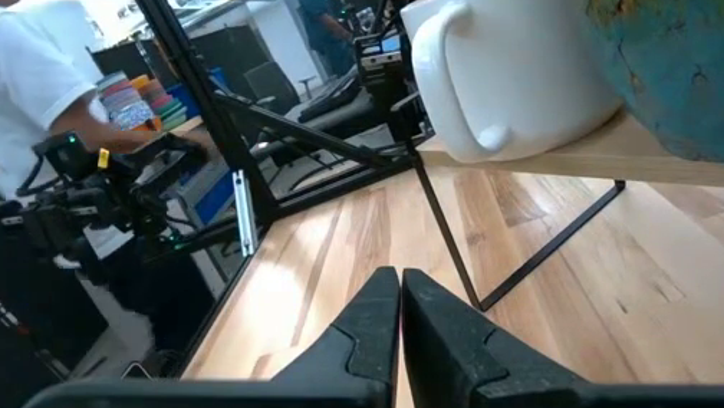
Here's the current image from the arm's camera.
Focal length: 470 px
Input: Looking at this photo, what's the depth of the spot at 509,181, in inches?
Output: 22.0in
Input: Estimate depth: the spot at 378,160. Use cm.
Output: 81.5cm
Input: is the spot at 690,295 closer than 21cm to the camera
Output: No
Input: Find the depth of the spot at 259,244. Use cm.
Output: 79.7cm
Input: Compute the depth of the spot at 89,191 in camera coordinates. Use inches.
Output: 29.1in
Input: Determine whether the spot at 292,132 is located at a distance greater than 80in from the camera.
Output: No
